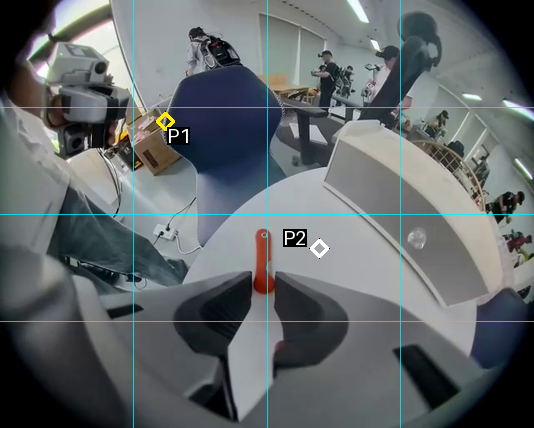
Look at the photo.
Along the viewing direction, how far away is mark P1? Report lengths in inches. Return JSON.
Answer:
{"result_in": 12.1}
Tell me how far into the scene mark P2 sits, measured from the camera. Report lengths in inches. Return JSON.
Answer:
{"result_in": 4.7}
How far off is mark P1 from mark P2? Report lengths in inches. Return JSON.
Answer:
{"result_in": 22.4}
